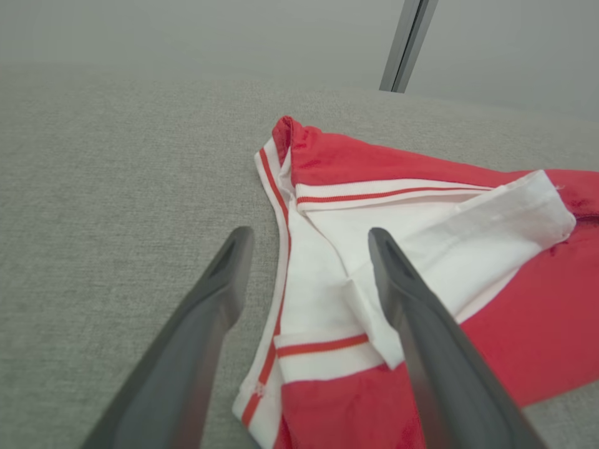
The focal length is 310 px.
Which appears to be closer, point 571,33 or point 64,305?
point 64,305

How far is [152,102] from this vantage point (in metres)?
0.276

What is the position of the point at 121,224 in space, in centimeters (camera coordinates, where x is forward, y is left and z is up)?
(16.9, 9.4, 0.0)

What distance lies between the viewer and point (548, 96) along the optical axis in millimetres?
675

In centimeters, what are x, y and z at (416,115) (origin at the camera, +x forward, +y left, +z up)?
(30.4, -12.1, 11.3)

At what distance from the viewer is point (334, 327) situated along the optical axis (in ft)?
0.446

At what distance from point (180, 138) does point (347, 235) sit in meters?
0.150

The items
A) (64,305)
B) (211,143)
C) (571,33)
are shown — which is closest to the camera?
(64,305)

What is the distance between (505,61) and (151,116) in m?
0.736

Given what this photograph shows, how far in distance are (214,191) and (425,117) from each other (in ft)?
0.749

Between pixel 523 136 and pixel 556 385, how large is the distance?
0.250 metres

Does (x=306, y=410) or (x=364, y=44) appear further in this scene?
(x=364, y=44)

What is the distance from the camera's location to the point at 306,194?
0.604 feet

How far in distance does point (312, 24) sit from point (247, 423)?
0.652 meters

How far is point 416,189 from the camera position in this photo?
0.626ft

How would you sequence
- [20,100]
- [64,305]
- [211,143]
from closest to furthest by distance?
[64,305]
[211,143]
[20,100]

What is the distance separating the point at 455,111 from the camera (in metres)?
0.318

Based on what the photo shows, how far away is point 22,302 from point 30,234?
41 millimetres

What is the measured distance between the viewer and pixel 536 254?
16.9cm

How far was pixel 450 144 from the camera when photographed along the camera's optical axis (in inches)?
10.36

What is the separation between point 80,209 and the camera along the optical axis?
17.5 centimetres

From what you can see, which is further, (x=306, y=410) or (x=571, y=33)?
(x=571, y=33)

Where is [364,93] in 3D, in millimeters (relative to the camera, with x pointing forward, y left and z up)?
(340, -74, 149)
